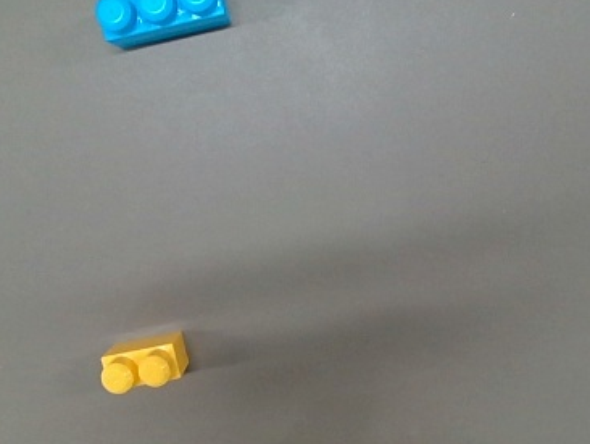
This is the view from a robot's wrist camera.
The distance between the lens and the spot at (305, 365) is 549mm.
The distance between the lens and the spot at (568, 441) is 554mm.
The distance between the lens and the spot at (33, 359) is 552mm.
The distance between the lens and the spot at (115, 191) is 532mm.
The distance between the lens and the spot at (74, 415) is 559mm.
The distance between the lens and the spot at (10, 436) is 563mm.
